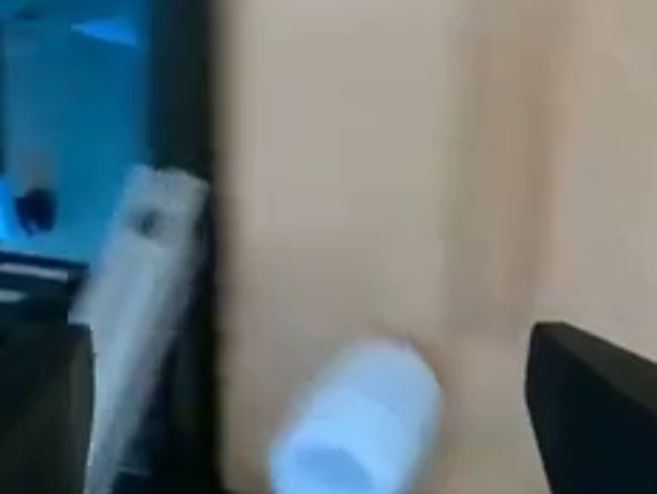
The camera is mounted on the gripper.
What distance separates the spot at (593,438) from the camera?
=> 10.0 centimeters
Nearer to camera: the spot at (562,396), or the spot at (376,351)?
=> The spot at (562,396)
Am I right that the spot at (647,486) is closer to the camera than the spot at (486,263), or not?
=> Yes
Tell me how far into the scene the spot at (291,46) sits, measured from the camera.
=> 27.3 centimeters
